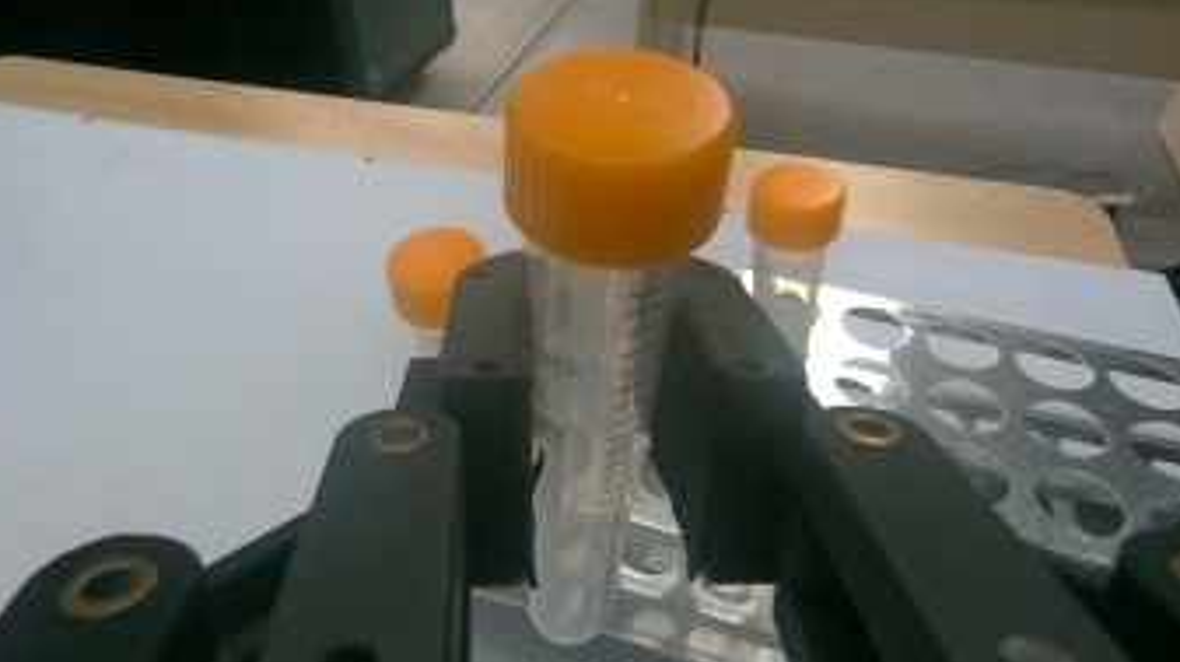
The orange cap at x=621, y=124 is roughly 1.8 centimetres across.
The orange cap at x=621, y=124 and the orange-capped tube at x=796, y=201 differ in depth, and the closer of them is the orange cap.
